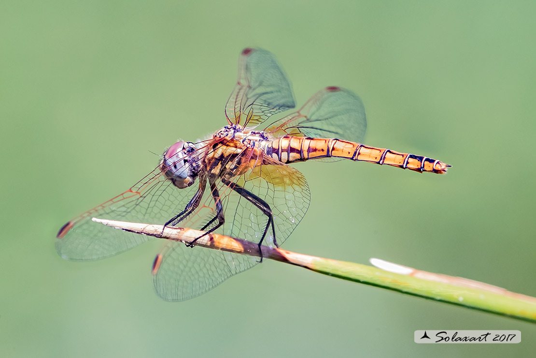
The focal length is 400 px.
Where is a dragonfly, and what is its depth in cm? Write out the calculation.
Position in the image: (235, 179)
Edges: (72, 260), (361, 104)
Size in pixels = √((361 - 72)² + (260 - 104)²) = 328 px
True size ≈ 4.0 cm
Depth = focal length × true size / size in pixels = 400 × 4.0 / 328 = 4.9 cm
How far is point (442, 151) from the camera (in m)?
0.05
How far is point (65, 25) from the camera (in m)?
0.06
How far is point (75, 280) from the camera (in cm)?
4.6
